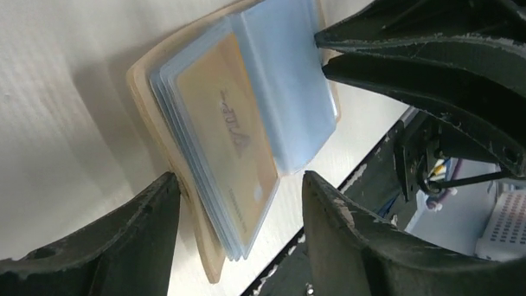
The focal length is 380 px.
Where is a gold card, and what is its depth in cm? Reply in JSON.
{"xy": [214, 86], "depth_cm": 15.7}
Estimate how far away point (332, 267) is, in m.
0.096
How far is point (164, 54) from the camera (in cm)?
15.0
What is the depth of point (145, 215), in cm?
9.7
